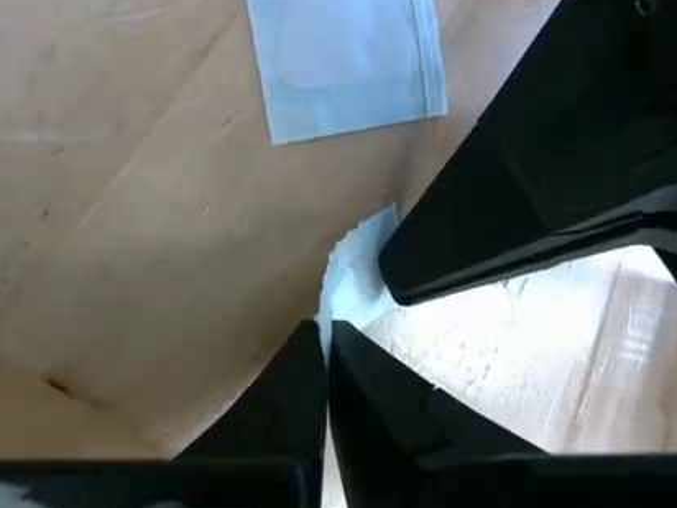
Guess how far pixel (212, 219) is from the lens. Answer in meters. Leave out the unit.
0.097

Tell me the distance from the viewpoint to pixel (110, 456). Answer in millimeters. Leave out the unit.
84

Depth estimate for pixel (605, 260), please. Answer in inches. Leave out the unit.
9.0

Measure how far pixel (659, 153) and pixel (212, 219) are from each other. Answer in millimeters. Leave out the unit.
79

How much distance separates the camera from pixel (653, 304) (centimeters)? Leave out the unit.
26.9

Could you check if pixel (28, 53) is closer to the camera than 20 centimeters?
yes

